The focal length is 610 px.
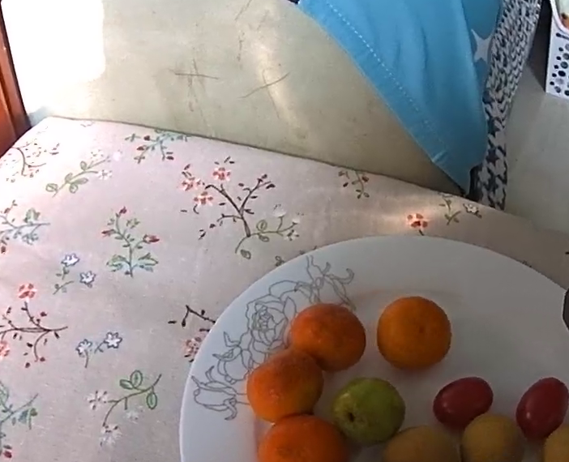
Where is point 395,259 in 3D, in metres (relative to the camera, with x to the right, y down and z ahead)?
(0.056, 0.014, 0.303)

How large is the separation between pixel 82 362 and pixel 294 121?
0.186m

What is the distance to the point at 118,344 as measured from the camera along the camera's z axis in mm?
285

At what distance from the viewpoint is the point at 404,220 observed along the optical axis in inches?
13.13

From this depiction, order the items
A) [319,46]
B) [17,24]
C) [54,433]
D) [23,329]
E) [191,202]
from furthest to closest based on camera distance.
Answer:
[17,24] > [191,202] > [319,46] > [23,329] > [54,433]

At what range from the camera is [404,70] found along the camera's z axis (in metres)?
0.310

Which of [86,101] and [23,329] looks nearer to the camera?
[23,329]

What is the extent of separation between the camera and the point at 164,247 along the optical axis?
32.9 cm

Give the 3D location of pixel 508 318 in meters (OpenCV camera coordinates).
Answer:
(0.109, 0.041, 0.280)

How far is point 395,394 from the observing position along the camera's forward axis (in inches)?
9.02

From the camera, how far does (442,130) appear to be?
13.02 inches

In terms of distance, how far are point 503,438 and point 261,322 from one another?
0.120 m

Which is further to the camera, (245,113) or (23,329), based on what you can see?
(245,113)

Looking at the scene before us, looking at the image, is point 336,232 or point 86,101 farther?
point 86,101

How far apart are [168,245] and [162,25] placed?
0.137 metres

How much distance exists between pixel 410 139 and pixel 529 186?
0.688m

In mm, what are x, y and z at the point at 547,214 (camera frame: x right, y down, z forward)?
(412, -36, 896)

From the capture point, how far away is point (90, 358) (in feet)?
0.920

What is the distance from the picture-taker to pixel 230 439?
0.771ft

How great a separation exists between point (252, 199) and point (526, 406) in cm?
19.1

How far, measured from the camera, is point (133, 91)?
0.394m

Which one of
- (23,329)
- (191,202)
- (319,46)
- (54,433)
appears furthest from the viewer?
(191,202)

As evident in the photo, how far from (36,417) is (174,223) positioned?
135 millimetres
